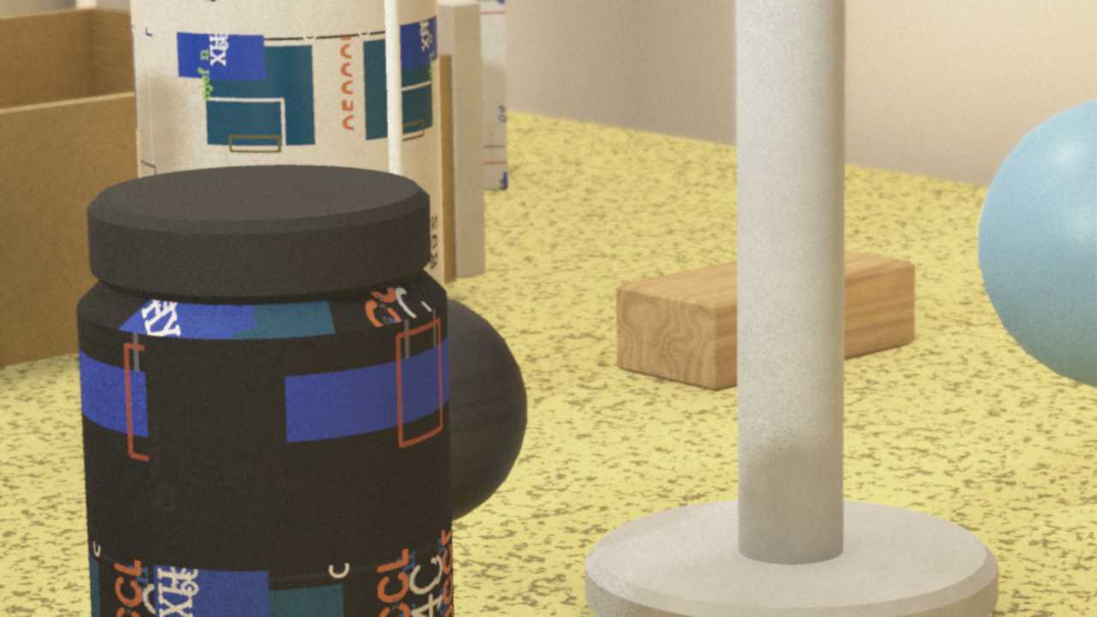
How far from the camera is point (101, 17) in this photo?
127.9cm

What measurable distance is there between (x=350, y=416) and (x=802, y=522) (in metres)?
0.234

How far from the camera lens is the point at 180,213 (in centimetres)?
56.3

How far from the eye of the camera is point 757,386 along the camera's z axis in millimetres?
771

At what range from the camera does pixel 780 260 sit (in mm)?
761

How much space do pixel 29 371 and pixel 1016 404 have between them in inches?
12.62

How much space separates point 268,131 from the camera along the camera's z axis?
35.06 inches

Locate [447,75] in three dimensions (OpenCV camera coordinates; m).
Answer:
(-0.035, -0.082, 1.131)

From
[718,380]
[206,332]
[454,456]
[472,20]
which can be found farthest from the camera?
[472,20]

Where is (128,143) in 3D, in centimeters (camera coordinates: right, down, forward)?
(-13.7, -5.4, 104.5)

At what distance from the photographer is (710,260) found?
3.991 ft

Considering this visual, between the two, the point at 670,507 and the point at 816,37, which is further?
the point at 670,507

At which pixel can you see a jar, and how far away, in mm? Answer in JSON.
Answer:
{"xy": [266, 397], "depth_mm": 558}

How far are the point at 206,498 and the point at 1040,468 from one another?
1.327 feet

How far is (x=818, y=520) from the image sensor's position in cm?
77.6

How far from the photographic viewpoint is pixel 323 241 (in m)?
0.558

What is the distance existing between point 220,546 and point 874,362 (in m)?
0.511

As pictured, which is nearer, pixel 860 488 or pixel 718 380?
pixel 860 488
